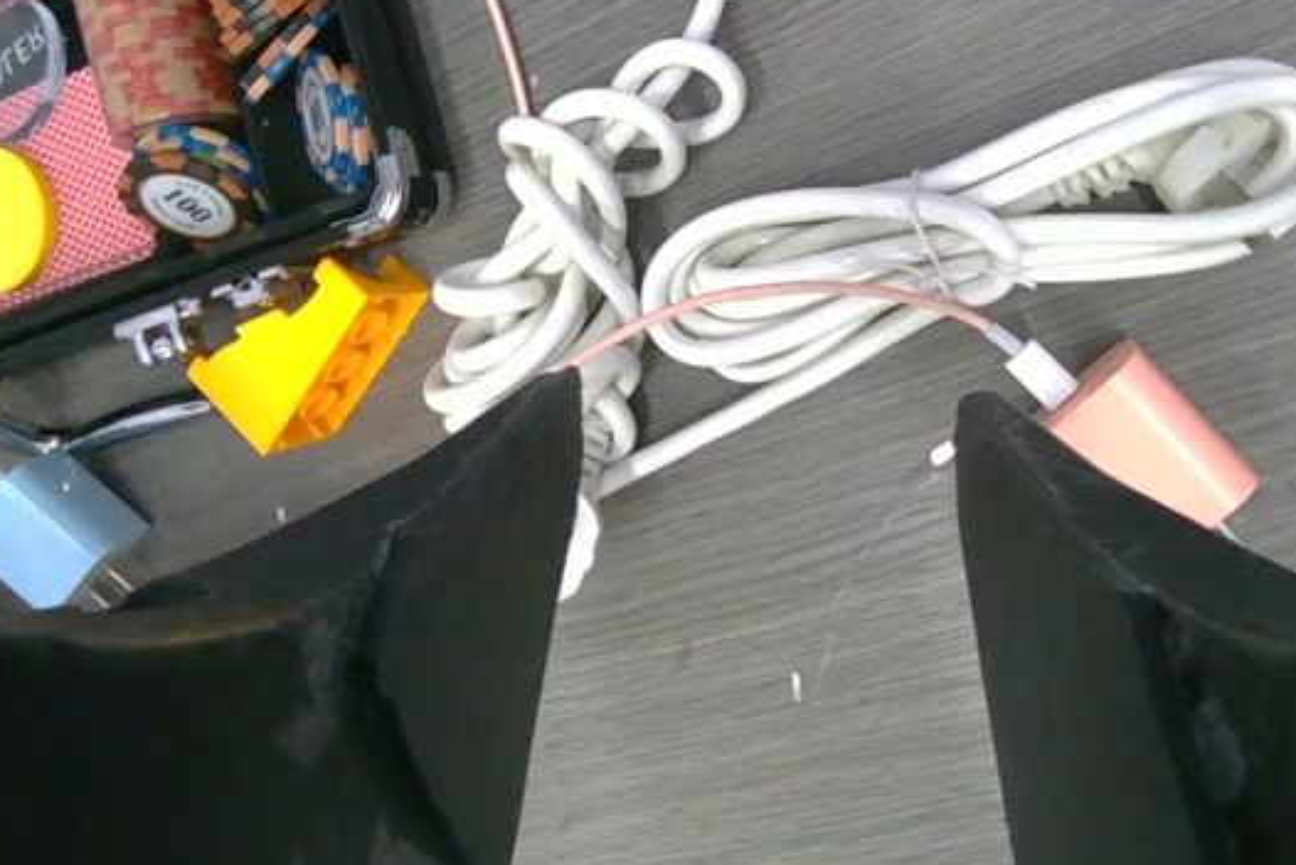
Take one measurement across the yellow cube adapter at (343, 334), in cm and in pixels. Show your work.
Real size ≈ 7.1 cm
Opposite edges: (230, 423), (417, 278)
Size in pixels = sqrt((417 - 230)^2 + (423 - 278)^2) = 237 px
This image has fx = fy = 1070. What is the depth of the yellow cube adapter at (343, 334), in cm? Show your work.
Distance = focal length * real size / size in pixels = 1070 * 7.1 / 237 = 32.1 cm
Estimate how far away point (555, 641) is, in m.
0.331
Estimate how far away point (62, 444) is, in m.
0.375
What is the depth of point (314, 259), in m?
0.311
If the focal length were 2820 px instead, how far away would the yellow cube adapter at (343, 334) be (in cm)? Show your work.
Distance = focal length * real size / size in pixels = 2820 * 7.1 / 237 = 84.5 cm
